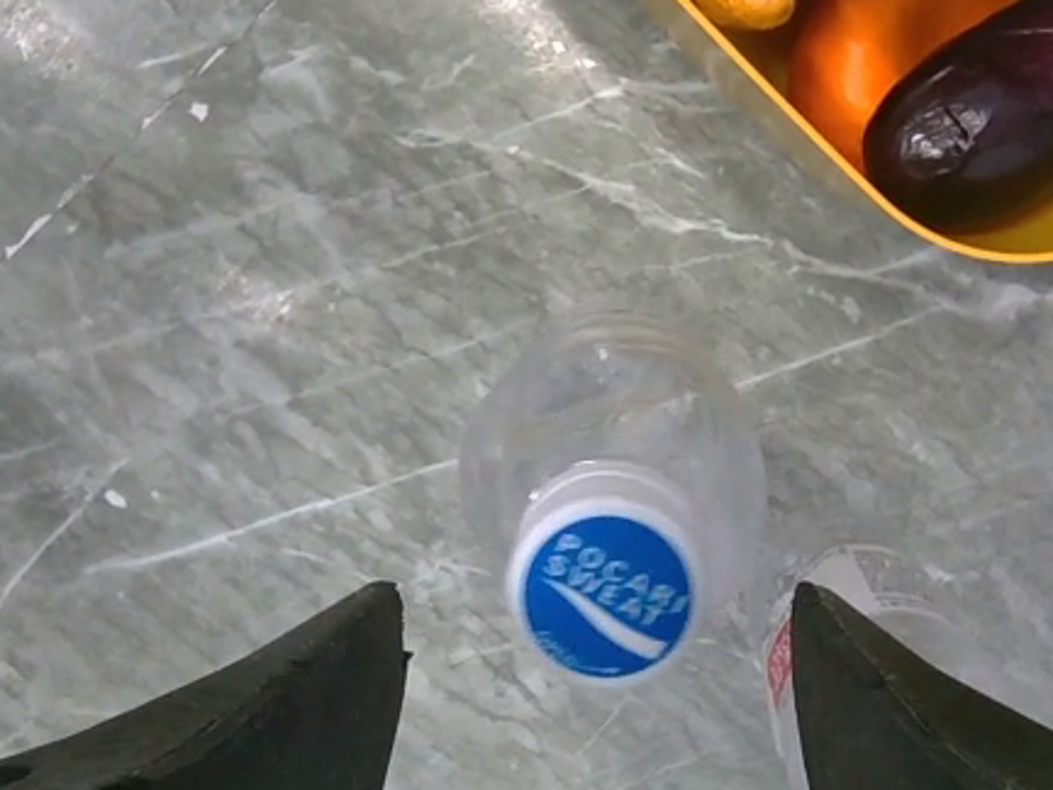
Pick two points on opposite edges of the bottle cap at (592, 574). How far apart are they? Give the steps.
Actual span ≈ 2.6 cm
Edge pixels: (508, 574), (698, 574)
Span in the image = 698 - 508 = 190 px
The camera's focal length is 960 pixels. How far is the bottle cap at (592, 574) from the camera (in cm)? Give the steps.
Depth = focal length · actual span / span in the image = 960 · 2.6 / 190 = 13.1 cm
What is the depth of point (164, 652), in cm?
37.0
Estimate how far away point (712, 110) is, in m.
0.32
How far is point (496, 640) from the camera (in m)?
0.37
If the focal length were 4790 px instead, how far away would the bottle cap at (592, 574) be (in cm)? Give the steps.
Depth = focal length · actual span / span in the image = 4790 · 2.6 / 190 = 65.5 cm
